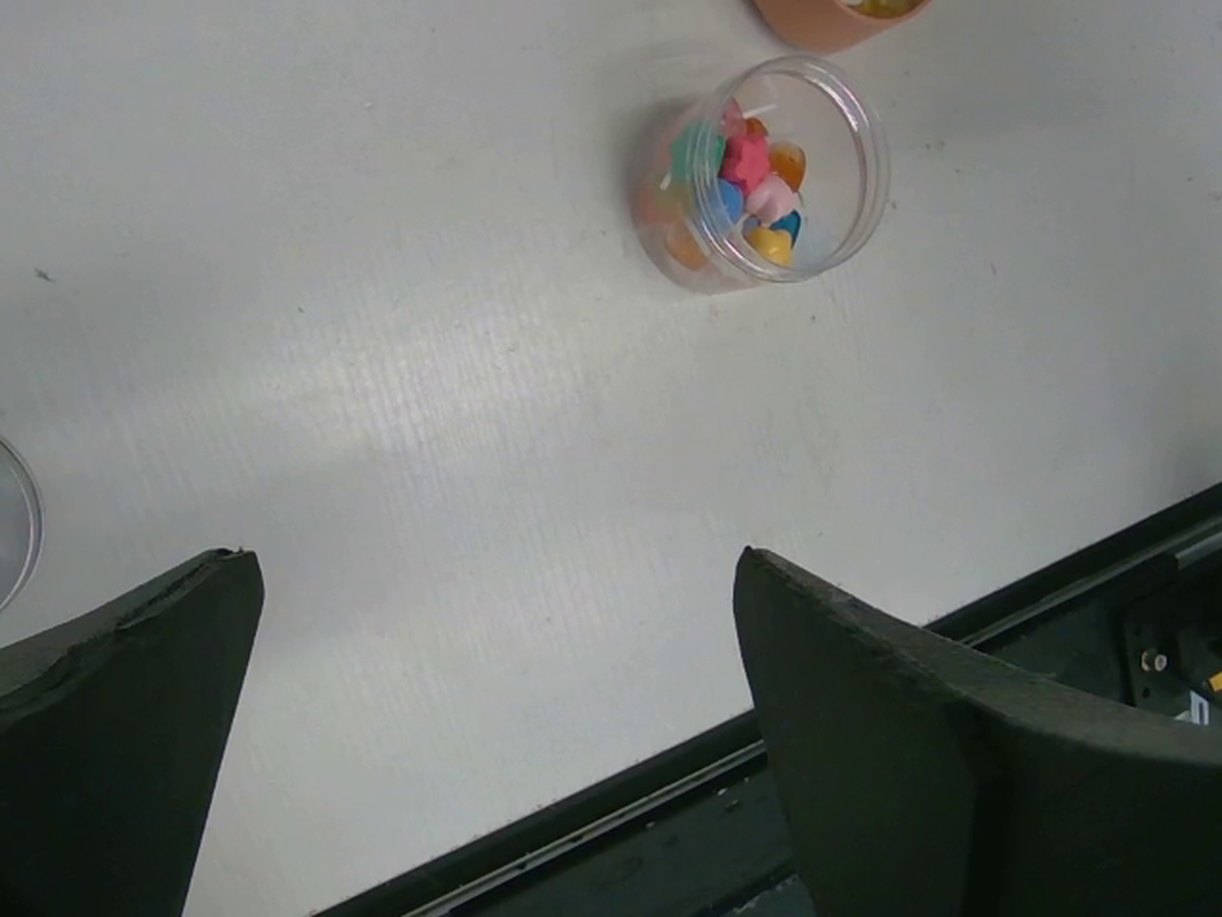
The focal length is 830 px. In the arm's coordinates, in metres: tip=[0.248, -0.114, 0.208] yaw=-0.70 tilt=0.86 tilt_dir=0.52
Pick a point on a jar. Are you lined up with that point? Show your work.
Jar: pixel (789, 104)
Spot straight below the gripper: (320, 473)
Gap right in the picture ≈ 0.188 m
Gap up in the picture ≈ 0.151 m
Picture right, in the arm's axes = (cos(yaw), sin(yaw)) = (cos(-0.70), sin(-0.70)) = (0.765, -0.644)
Picture up, in the arm's axes = (-sin(yaw), cos(yaw)) = (0.644, 0.765)
Move = gap right × picture right + gap up × picture up = 0.188 × (0.765, -0.644) + 0.151 × (0.644, 0.765) = (0.241, -0.006) m
Goal = tip + move = (0.248, -0.114) + (0.241, -0.006) = (0.489, -0.120) m
Length of the move = √(0.241² + (-0.006)²) = 0.241 m
Lined up (within 0.02 m)? 0.241 ≥ 0.02, so no
